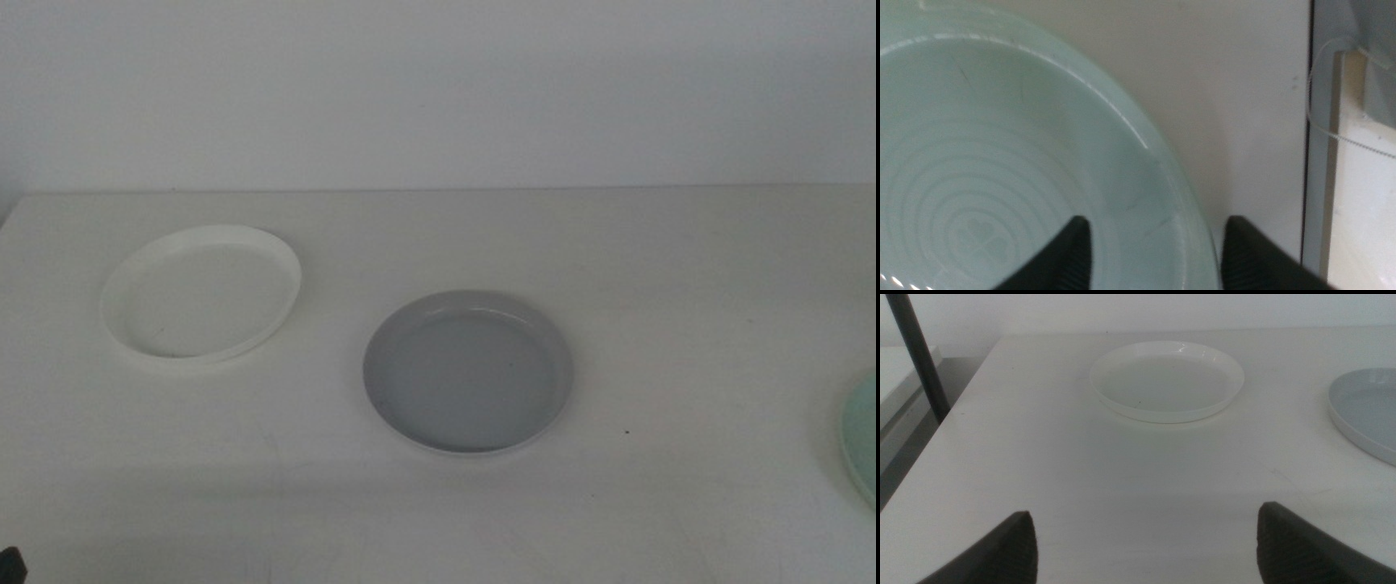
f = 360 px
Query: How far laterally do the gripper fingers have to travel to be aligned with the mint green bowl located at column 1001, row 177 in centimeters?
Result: left 6.6 cm
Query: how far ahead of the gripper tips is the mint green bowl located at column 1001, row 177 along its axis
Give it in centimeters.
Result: about 4.3 cm
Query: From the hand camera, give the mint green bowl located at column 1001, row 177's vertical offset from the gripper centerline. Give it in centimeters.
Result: up 0.2 cm
